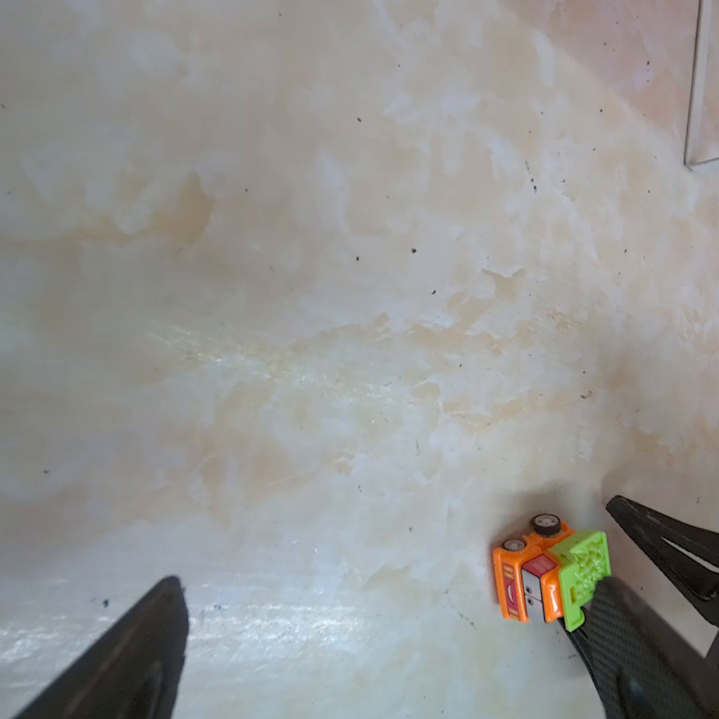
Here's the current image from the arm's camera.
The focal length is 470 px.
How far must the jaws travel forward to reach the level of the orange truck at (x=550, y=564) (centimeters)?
approx. 7.7 centimeters
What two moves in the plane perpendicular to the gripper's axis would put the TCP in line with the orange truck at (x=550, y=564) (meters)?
right 0.068 meters, then down 0.090 meters
